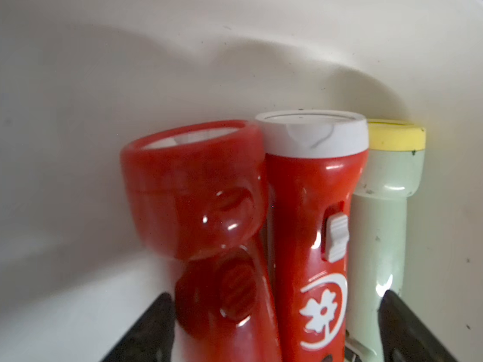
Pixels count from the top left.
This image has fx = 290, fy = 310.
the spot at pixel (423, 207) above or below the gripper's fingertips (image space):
above
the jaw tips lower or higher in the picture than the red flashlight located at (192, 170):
lower
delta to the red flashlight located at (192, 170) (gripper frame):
2 centimeters to the left / 4 centimeters up / 1 centimeter forward
